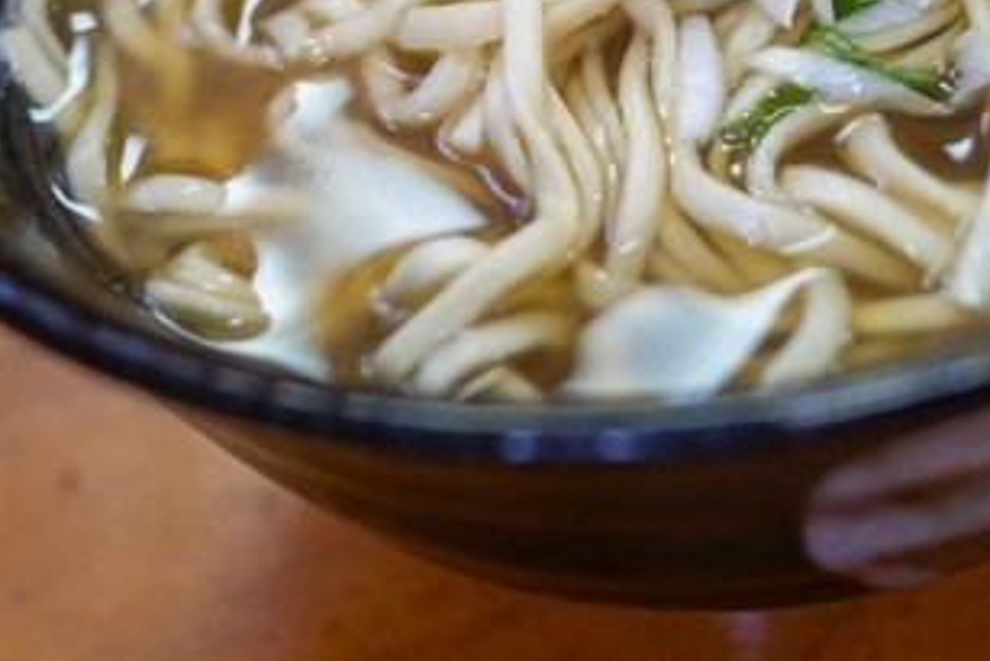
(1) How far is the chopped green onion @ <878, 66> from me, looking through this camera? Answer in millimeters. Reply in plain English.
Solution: The camera sees the chopped green onion @ <878, 66> at a depth of 308 mm.
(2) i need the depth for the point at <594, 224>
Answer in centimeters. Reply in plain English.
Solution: The distance between the lens and the point at <594, 224> is 30.5 cm.
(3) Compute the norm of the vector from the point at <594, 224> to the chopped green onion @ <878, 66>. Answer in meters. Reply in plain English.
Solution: The straight-line distance between the point at <594, 224> and the chopped green onion @ <878, 66> is 0.032 m.
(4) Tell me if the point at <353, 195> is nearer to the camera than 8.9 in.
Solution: no
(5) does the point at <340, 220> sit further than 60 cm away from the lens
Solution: no
